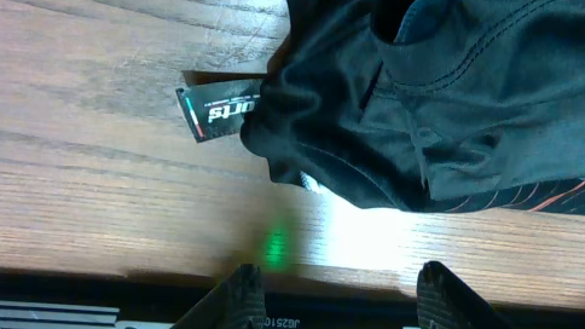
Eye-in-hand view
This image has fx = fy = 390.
To center the jersey near column 520, row 70 on the gripper's axis, what sideways and vertical motion is required? Answer in centimetres.
Right 6.4 cm, up 3.4 cm.

What advance is still needed to bring the fingertips level with the jersey near column 520, row 70? Answer in centimetres.
About 6.6 cm.

